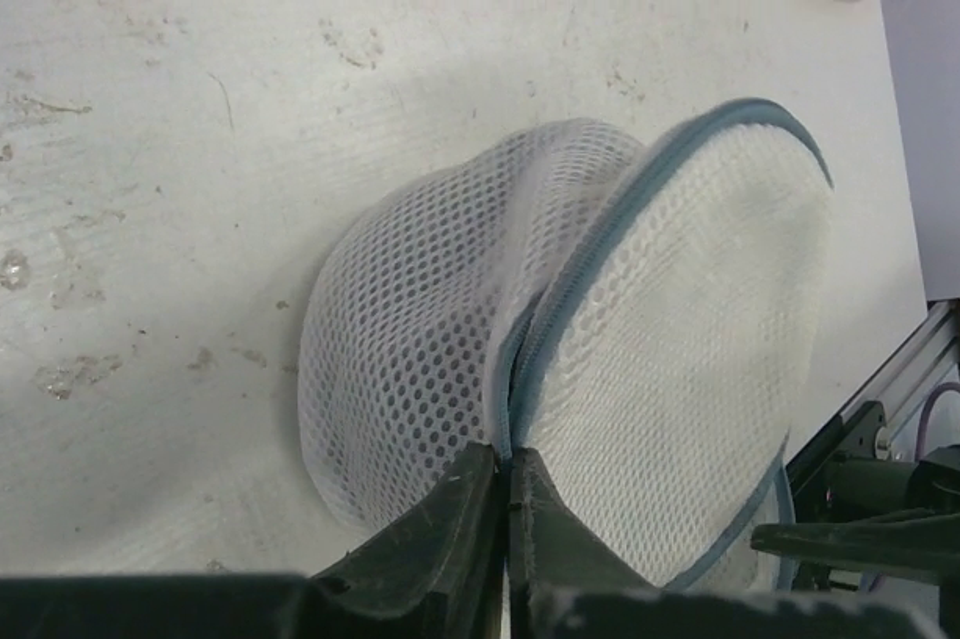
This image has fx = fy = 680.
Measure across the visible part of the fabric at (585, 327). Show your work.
Real size ≈ 17.5 cm
Edges: (314, 293), (808, 355)
Apparent size = √((808 - 314)² + (355 - 293)²) = 498 px
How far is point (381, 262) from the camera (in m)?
0.201
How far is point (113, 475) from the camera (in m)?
0.204
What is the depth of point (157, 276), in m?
0.210
